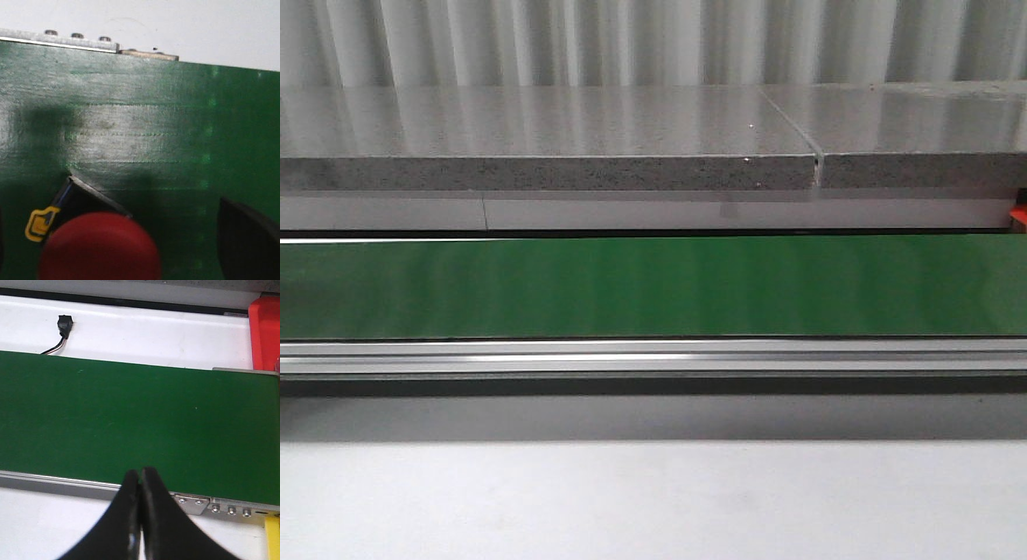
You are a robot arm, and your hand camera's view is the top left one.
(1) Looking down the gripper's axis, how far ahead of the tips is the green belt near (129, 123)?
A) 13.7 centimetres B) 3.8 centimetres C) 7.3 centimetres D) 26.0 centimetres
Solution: C
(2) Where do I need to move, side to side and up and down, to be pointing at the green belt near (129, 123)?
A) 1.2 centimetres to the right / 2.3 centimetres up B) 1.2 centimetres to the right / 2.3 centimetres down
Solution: A
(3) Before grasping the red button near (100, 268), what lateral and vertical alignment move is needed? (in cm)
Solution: 0.3 centimetres to the left / 1.2 centimetres down
